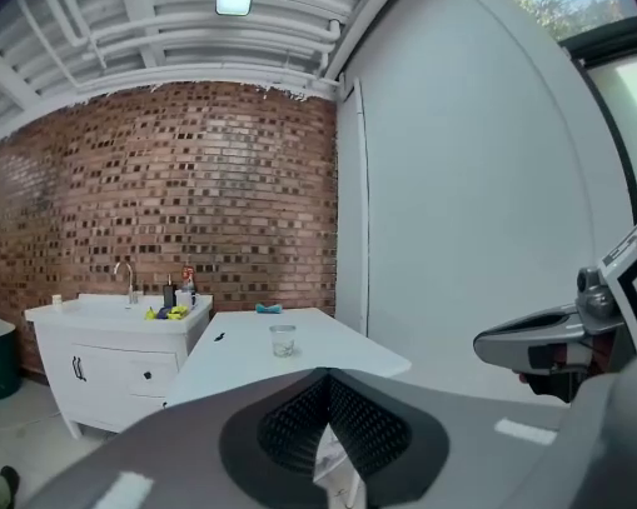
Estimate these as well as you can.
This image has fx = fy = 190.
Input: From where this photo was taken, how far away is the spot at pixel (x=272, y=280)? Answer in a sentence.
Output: The picture puts the spot at pixel (x=272, y=280) at a depth of 1.210 metres.
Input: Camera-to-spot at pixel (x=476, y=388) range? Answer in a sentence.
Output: From where the picture was taken, the spot at pixel (x=476, y=388) is about 0.379 metres away.
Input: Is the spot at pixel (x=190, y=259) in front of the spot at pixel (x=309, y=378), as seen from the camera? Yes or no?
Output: No.
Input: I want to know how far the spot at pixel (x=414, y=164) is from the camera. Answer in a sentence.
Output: The distance from the camera to the spot at pixel (x=414, y=164) is 0.704 metres.
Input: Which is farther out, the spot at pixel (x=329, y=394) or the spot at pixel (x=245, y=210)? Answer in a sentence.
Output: Given the spot at pixel (x=329, y=394) and the spot at pixel (x=245, y=210), the farther one from the lens is the spot at pixel (x=245, y=210).
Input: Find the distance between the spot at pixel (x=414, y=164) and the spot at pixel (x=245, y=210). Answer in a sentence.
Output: The straight-line distance between the spot at pixel (x=414, y=164) and the spot at pixel (x=245, y=210) is 0.992 metres.
